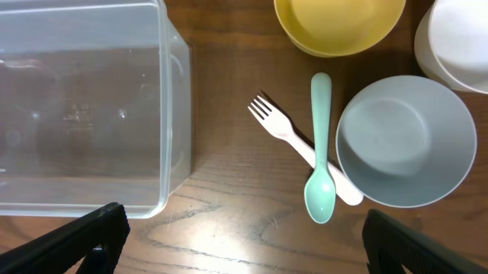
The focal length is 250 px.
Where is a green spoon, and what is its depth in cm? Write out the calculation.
Position in the image: (319, 186)
Endpoints: (319, 73), (319, 223)
Apparent span = 223 - 73 = 150 px
Real span: about 16.3 cm
Depth = focal length * real span / apparent span = 250 * 16.3 / 150 = 27.2 cm
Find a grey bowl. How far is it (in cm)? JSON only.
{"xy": [406, 138], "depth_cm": 26.4}
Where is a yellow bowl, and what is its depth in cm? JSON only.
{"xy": [334, 27], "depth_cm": 27.1}
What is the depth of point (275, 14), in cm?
27.9
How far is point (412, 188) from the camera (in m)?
0.245
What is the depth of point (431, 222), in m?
0.264
